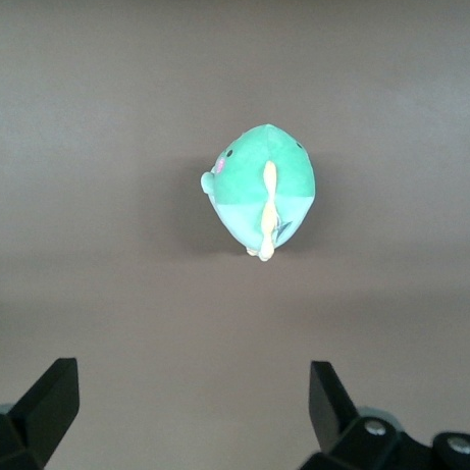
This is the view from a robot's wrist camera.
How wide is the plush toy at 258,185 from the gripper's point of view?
11.1 cm

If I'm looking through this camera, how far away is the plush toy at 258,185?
36.5 cm

